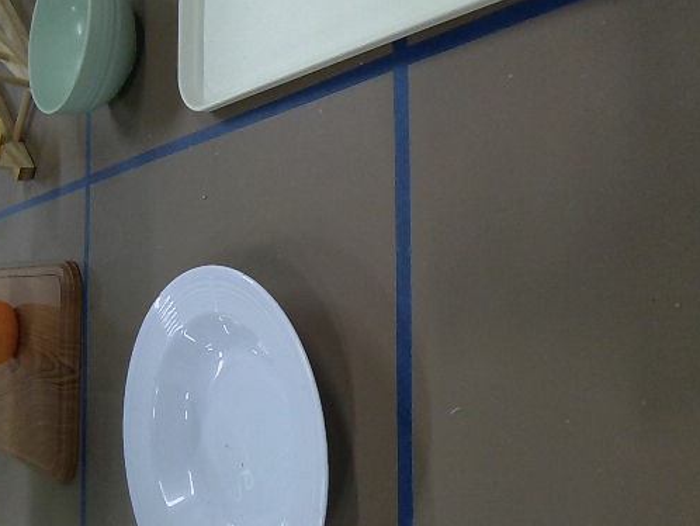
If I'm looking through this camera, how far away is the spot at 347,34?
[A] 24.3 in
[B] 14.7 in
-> B
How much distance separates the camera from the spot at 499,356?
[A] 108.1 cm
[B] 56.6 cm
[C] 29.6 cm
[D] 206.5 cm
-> C
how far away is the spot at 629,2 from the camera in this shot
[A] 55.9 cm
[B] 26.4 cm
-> B
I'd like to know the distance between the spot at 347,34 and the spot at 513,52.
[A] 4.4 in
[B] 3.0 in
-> A
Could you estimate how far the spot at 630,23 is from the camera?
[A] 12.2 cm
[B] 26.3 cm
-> B
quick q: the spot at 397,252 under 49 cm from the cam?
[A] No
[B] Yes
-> B
